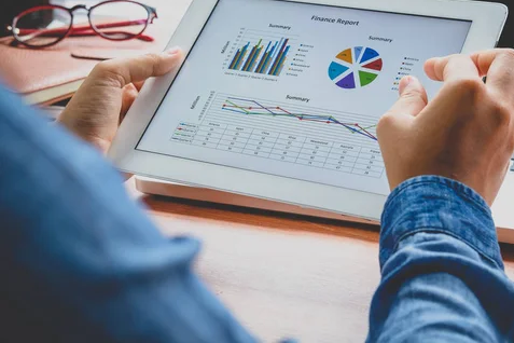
Query: How long is the eyeglasses at its longest point? Roughly is fine.
Result: About 15 cm.
Query: In the real world, how long is the eyeglass lens at (119, 19)? Roughly is fine.
Result: About 6 cm.
Query: Estimate the distance that separates the tablet at (293, 87) and the eyeglasses at (97, 23). Roughly is fine.
Result: About 46 cm.
